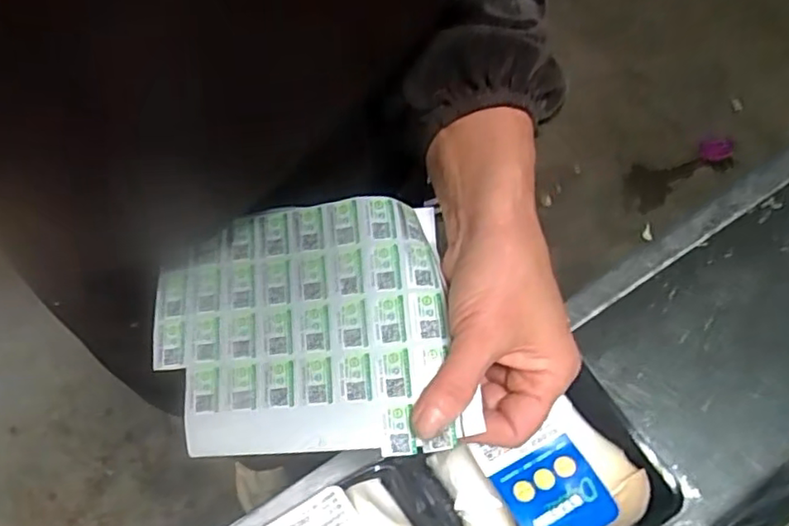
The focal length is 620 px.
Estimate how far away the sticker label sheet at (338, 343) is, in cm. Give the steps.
Endpoints: (154, 326), (448, 326)
Actual size ~ 15.5 cm
Apparent size = 448 - 154 = 294 px
Depth = focal length * actual size / apparent size = 620 * 15.5 / 294 = 32.7 cm
